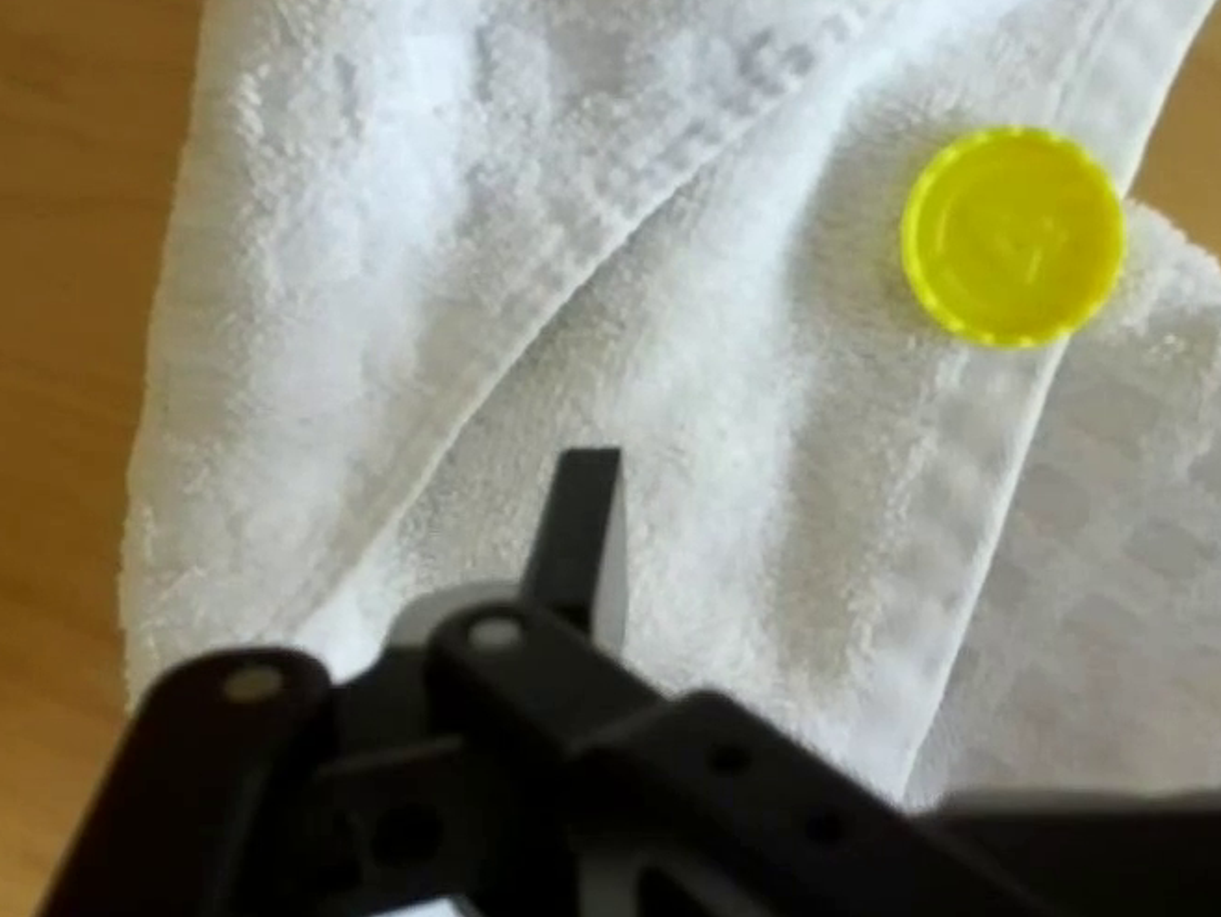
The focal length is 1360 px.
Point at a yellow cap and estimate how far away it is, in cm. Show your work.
Pixel: (1008, 231)
Endpoints: (902, 236), (1125, 236)
Size in the image = 1125 - 902 = 223 px
Real size ~ 3.1 cm
Depth = focal length * real size / size in the image = 1360 * 3.1 / 223 = 18.9 cm
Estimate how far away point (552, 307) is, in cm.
17.7
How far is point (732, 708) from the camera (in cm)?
9.7
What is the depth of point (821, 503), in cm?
19.8
